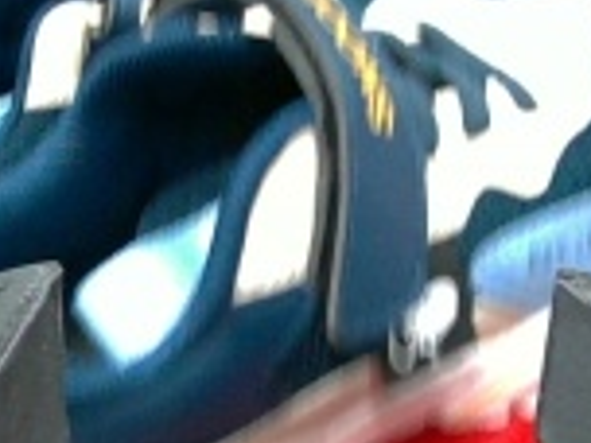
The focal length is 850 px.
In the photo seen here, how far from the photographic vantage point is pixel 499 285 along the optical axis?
0.610 feet

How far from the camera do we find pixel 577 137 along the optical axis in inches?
7.54

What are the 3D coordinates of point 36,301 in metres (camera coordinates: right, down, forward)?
(-0.028, 0.009, 0.089)

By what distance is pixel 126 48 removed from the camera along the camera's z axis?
0.179 meters

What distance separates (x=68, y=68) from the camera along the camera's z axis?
0.208m

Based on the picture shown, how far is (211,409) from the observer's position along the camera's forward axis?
0.519 feet

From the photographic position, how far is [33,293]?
90mm

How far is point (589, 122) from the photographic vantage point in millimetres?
193

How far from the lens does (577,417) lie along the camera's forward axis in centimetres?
9.5

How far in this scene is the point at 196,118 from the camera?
0.191 m
